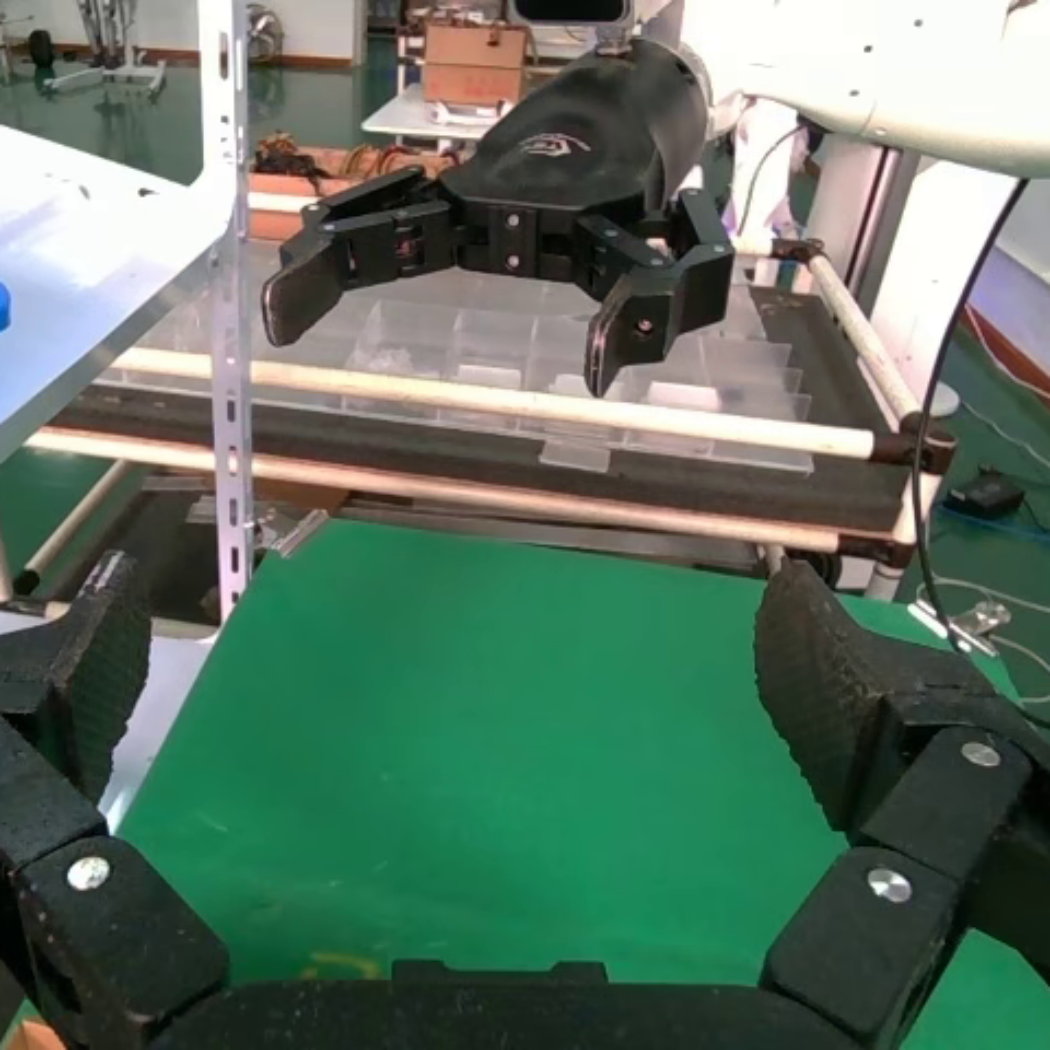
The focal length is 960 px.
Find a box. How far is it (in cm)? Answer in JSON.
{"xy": [471, 53], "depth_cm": 326.5}
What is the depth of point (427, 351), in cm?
110.5
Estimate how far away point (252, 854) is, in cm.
54.5
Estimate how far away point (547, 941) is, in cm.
50.7
